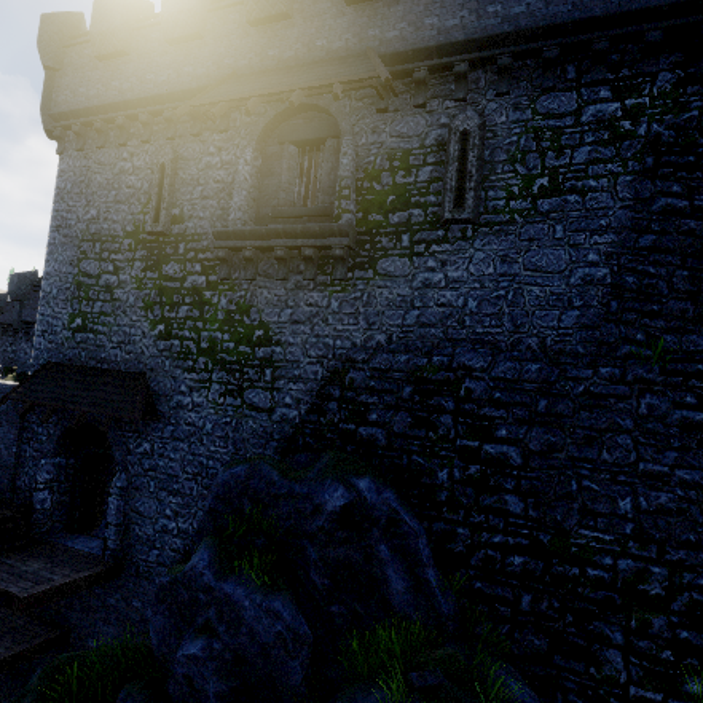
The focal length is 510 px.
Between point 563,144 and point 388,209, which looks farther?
point 388,209

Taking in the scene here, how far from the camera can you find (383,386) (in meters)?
11.9

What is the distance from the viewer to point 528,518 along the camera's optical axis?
32.8ft

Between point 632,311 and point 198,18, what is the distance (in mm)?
14307

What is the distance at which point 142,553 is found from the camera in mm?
14766

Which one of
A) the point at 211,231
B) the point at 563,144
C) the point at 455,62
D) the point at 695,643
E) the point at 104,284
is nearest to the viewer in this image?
the point at 695,643

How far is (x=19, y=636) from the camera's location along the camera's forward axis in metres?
14.7

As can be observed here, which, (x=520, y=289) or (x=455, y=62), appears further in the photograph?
(x=455, y=62)

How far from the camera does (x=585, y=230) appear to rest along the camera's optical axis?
35.6ft

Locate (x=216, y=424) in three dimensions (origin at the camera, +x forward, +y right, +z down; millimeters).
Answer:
(14201, -3754, 2032)

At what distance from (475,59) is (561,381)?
775 cm

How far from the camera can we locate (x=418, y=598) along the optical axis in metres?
9.66

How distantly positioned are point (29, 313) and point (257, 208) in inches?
1083

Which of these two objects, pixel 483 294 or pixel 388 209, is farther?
pixel 388 209

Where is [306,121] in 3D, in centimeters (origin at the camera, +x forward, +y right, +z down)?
(1450, -126, -649)

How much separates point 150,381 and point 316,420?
5742 mm

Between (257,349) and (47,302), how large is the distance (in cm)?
874

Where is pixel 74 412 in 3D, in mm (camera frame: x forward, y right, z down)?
(16471, -8872, 1937)

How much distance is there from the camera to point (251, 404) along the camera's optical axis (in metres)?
13.8

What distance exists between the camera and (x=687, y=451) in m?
9.22

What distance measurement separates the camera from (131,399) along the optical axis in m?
14.9

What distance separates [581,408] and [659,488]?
1950 mm

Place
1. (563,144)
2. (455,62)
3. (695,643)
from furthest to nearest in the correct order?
(455,62) → (563,144) → (695,643)
